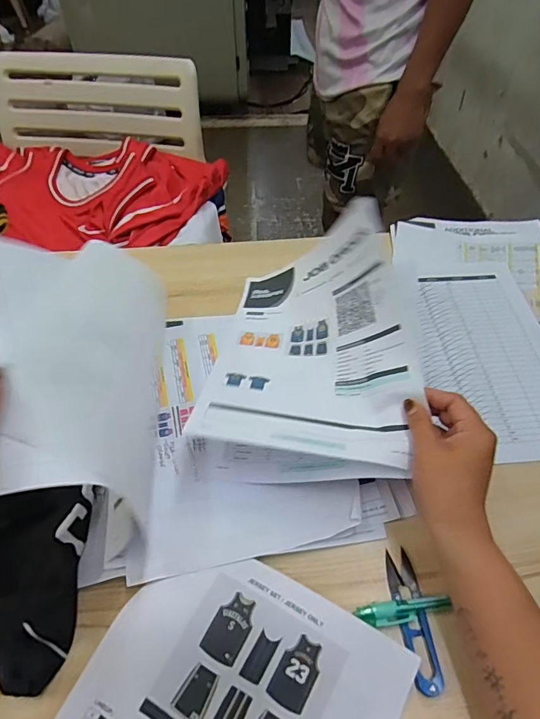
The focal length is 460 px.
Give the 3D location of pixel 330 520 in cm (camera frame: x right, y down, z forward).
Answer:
(5.4, 14.3, 40.7)

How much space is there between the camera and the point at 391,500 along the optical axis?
1.389 feet

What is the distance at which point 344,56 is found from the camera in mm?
897

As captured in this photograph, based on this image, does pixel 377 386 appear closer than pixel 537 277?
Yes

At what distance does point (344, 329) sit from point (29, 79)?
0.876 meters

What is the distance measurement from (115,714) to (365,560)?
222 mm

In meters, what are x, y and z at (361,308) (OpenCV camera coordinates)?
(0.095, -0.053, 0.474)

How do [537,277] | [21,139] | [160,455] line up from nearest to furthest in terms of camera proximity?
[160,455]
[537,277]
[21,139]

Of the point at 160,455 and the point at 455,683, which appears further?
the point at 160,455

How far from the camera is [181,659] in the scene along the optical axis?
0.343 m

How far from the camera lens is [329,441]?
39.6 cm

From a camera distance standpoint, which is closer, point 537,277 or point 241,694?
point 241,694

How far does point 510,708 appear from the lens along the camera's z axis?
29.7cm

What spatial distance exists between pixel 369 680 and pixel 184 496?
207 mm

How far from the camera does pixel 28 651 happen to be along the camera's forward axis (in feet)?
1.125

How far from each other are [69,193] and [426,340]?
73.4 centimetres

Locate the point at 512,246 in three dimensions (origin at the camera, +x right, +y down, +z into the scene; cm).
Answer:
(33.2, -15.5, 62.6)

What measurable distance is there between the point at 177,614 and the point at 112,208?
2.318 ft

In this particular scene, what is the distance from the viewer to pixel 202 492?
42.9 cm

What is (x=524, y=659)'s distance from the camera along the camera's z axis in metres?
0.304

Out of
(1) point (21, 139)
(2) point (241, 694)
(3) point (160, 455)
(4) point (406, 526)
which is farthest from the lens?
(1) point (21, 139)

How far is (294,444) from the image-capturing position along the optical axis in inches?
15.54

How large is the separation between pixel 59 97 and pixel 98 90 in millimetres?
84
